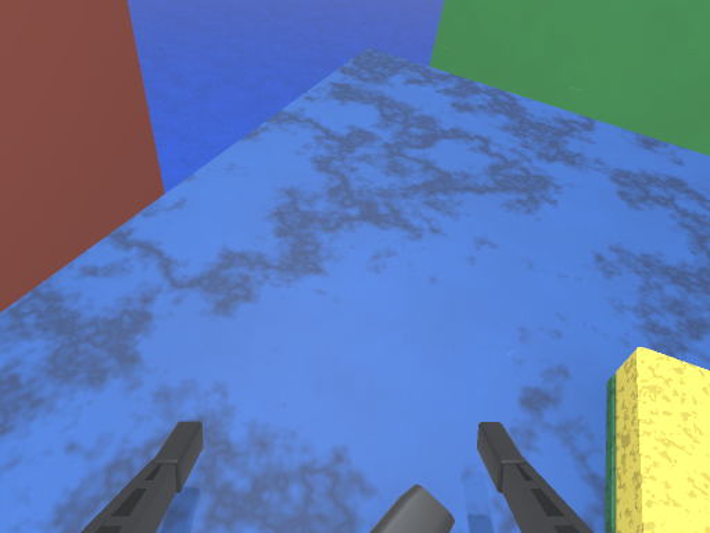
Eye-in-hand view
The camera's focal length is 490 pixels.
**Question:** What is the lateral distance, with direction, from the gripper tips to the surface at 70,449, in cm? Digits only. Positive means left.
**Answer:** +8.3

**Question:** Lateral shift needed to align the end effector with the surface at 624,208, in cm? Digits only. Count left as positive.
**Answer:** -15.8

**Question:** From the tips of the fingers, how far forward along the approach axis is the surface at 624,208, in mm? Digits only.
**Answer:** 142

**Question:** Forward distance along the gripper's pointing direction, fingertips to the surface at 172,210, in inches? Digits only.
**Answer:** 4.0

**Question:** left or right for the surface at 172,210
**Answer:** left

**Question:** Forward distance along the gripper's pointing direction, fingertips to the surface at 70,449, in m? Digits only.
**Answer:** 0.007

